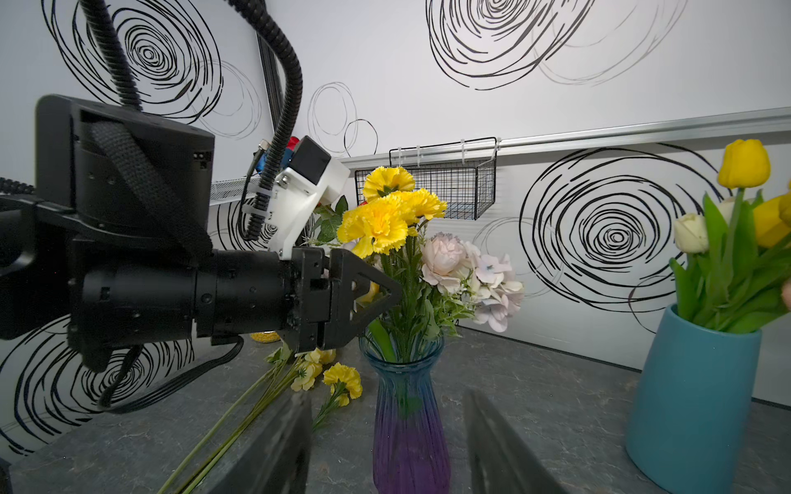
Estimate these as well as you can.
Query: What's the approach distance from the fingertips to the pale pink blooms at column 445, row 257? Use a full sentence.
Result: The approach-axis offset between the TCP and the pale pink blooms is 7.4in.
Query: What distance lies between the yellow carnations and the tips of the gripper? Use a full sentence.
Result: Measured from the fingertips, the yellow carnations are 6.4in away.
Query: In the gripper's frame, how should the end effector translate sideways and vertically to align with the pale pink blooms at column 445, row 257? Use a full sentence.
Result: To line the gripper up with the pale pink blooms at column 445, row 257 in its own frame, it should move 2.3in to the right and 1.9in down.
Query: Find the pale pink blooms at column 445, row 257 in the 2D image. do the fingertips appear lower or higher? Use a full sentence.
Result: The fingertips are lower in the 2D image.
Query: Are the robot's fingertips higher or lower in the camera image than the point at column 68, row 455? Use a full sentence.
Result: In the camera image, the robot's fingertips appear higher than the point at column 68, row 455.
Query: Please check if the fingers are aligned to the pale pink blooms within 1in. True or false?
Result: false
